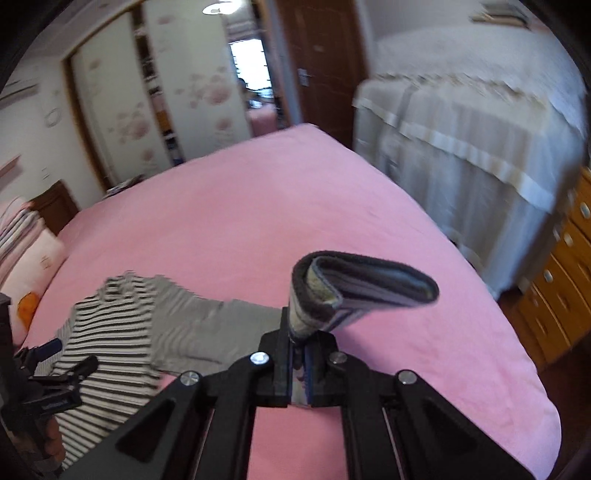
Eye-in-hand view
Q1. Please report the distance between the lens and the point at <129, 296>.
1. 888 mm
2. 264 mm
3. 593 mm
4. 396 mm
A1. 4

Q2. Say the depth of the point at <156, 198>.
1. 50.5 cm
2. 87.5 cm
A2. 2

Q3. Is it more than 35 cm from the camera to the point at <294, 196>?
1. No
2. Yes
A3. 2

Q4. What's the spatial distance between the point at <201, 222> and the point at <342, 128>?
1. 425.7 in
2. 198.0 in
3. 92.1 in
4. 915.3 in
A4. 3

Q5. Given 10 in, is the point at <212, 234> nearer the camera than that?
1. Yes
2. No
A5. 2

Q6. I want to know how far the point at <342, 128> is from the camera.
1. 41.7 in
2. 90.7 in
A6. 2

